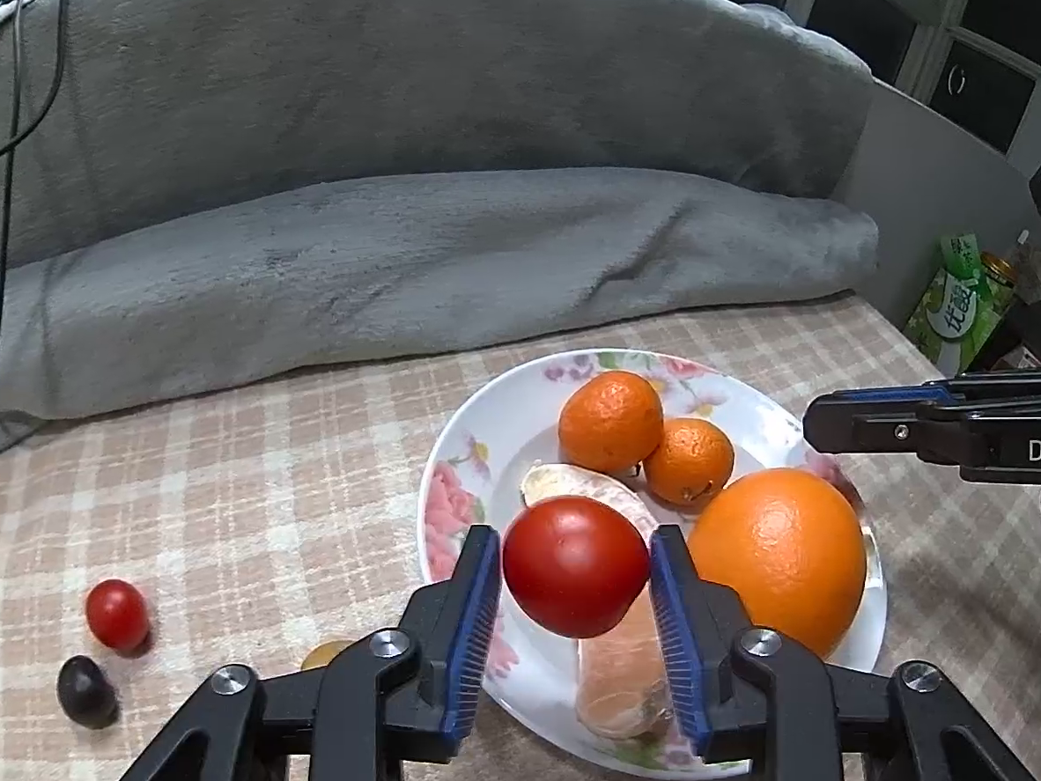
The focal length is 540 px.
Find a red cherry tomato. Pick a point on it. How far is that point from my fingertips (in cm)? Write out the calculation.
Where the fingertips would meet: at (574, 541), depth ≈ 13.1 cm
Red cherry tomato: at (573, 556), depth ≈ 10.6 cm
Forward = object depth - fingertip depth = 10.6 - 13.1 = -2.5 cm
Right of the fingertips ≈ 0.0 cm
Down from the fingertips ≈ -0.3 cm
Straight-line distance = √(forward² + right² + down²) = √((-2.5)² + 0.0² + (-0.3)²) = 2.5 cm
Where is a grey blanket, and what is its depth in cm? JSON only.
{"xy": [231, 72], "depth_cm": 17.1}
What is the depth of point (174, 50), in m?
0.147
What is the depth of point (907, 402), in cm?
15.9
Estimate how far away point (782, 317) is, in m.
0.378
